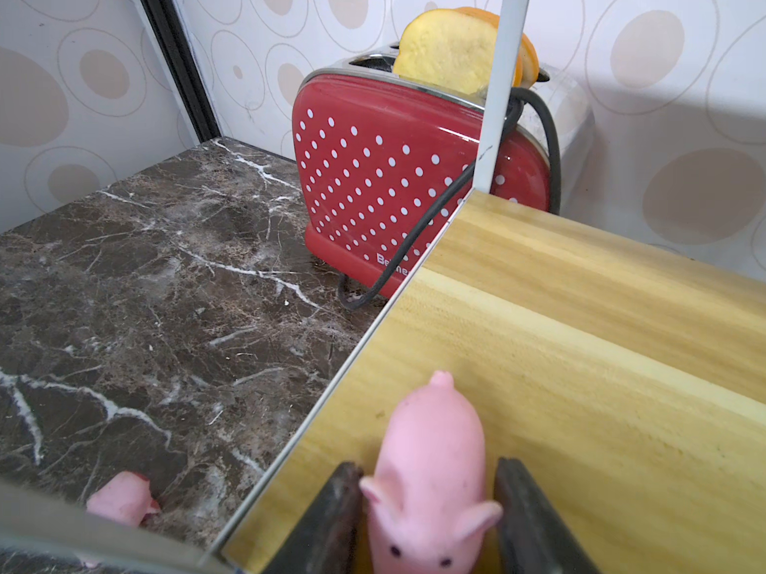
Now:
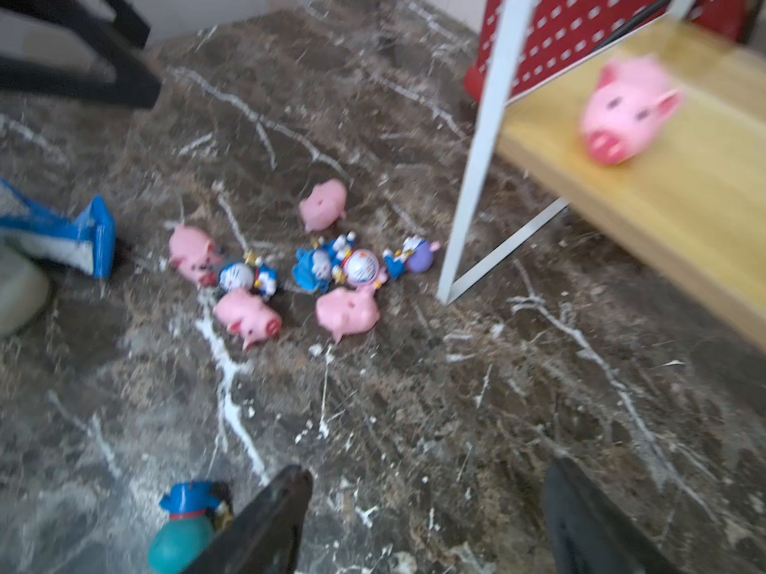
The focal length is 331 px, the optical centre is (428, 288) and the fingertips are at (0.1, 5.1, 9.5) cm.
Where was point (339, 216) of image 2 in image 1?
[145, 515]
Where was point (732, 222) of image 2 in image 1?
out of view
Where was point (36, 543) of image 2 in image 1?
out of view
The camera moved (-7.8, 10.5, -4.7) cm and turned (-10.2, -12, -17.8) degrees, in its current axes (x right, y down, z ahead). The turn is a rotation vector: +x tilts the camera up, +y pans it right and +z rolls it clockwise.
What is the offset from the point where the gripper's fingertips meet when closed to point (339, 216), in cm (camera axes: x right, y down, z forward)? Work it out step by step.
In image 1: (145, 515)
Lens distortion: small, but non-square pixels can throw off triangulation
Depth ≈ 32.0 cm
Right of the camera ≈ -8.6 cm
Down from the camera ≈ -6.5 cm
Offset = (right, down, depth) - fingertips = (-8.6, -6.5, 32.0) - (0.1, 5.1, 9.5) = (-8.7, -11.6, 22.5) cm
Between the fingers? no
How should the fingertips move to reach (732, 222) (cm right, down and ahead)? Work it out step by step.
In image 1: out of view, so can't triangulate
Depth ≈ 13.3 cm
Right of the camera ≈ 12.2 cm
Down from the camera ≈ -2.5 cm
Offset = (right, down, depth) - fingertips = (12.2, -2.5, 13.3) - (0.1, 5.1, 9.5) = (12.1, -7.6, 3.8) cm
Between the fingers? no
